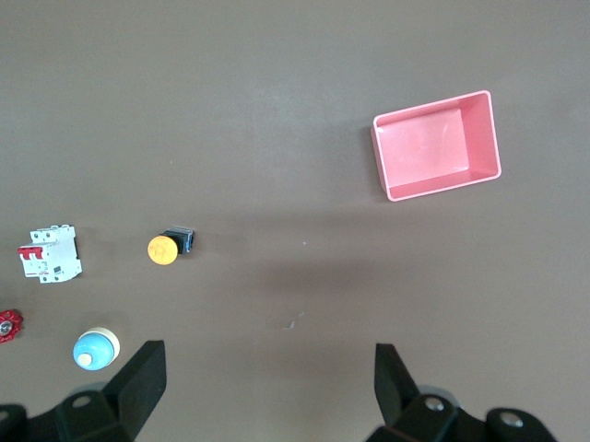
The gripper's remaining advance to be level with the yellow button is 30.5 centimeters.
To line up with the yellow button, the gripper must shift left.
